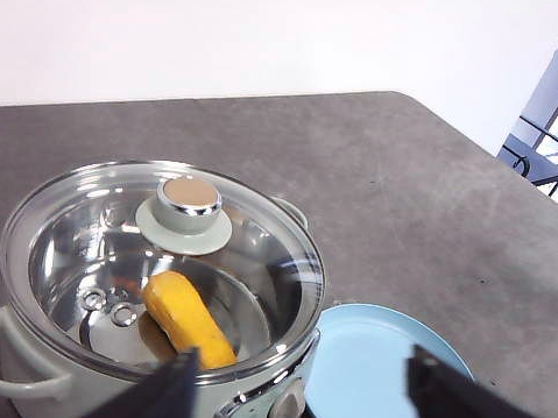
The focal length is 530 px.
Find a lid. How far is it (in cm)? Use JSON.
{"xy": [103, 227], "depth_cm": 45.3}
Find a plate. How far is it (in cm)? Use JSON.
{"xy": [359, 402], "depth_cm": 50.8}
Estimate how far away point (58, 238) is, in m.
0.422
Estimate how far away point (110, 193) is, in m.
0.449
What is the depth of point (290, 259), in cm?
46.4
